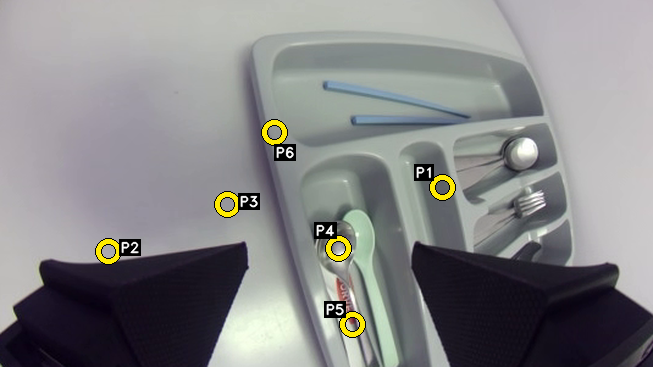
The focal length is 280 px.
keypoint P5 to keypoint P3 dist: 120 millimeters
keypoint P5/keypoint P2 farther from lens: keypoint P5
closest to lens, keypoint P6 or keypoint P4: keypoint P6
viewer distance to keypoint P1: 192 millimeters
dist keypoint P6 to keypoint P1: 125 millimeters
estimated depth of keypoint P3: 168 millimeters
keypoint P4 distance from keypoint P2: 153 millimeters
